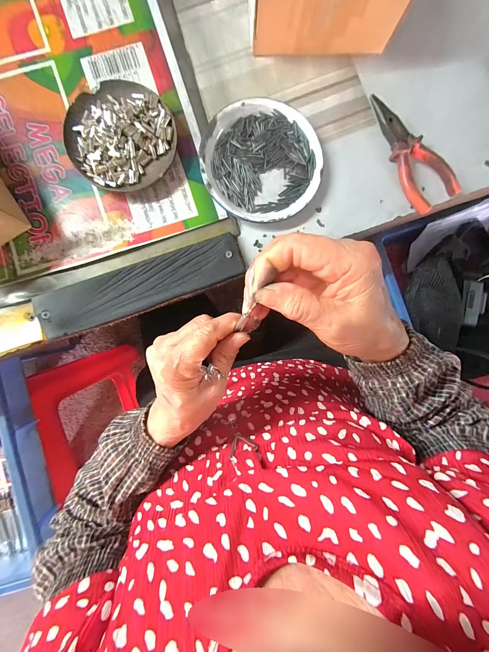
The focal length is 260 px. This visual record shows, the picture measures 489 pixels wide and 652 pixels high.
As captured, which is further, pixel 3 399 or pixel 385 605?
pixel 3 399

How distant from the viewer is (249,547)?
0.181 metres

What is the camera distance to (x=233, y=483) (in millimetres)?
220

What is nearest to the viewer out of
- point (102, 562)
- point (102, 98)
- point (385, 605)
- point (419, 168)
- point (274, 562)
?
point (385, 605)

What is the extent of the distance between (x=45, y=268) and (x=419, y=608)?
16.16 inches

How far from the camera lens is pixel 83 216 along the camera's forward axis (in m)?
0.286

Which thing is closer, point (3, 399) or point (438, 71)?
point (438, 71)

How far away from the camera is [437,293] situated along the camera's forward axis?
39.4 centimetres

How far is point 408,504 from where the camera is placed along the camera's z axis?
0.567 ft

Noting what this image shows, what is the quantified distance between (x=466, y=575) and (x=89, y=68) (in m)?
0.536

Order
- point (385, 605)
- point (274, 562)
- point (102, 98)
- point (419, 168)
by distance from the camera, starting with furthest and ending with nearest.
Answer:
point (419, 168)
point (102, 98)
point (274, 562)
point (385, 605)

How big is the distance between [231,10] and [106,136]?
0.215m

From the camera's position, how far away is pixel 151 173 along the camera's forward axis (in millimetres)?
281

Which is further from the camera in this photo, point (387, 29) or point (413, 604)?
point (387, 29)

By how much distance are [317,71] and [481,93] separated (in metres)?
0.206

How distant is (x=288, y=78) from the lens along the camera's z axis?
0.301m

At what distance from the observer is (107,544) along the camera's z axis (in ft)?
0.823

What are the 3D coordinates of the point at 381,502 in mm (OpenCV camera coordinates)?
(94, 121, 176)

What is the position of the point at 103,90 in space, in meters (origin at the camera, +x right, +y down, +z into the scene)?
(-0.150, -0.251, 0.273)

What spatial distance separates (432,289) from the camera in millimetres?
393

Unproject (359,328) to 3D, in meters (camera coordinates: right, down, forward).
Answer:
(0.074, 0.002, 0.165)

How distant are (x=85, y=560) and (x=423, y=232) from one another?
1.962ft

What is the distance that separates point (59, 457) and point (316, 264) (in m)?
0.574
